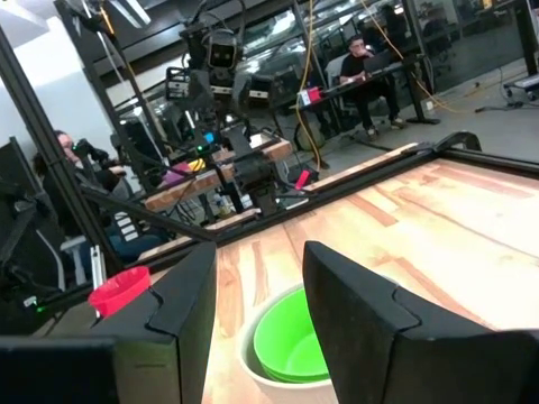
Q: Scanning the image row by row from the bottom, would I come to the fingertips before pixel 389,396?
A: No
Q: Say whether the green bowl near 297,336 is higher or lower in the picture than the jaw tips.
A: Lower
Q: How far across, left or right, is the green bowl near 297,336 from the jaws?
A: Right 5.0 cm
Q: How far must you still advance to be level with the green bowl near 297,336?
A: ~18.3 cm
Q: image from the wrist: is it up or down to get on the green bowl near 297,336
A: Down
